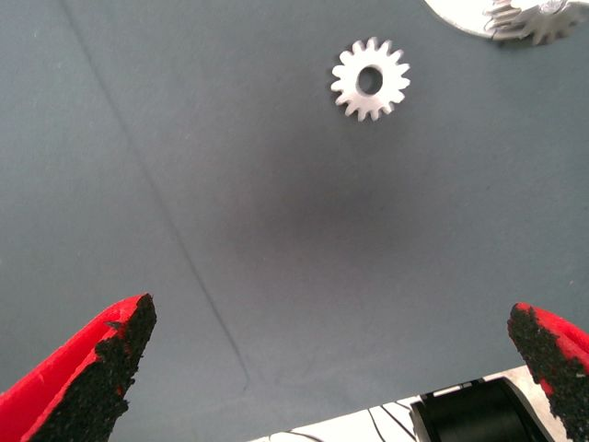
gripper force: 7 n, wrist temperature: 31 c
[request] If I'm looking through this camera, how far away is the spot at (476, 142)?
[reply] 24.6 centimetres
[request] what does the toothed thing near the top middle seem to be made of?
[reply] metal, by the look of it
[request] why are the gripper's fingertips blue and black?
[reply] they're actually red and black, not blue and black.
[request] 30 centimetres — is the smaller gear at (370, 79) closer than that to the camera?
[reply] yep
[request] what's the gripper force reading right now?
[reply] 7 n
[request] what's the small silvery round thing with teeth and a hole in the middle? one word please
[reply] gear
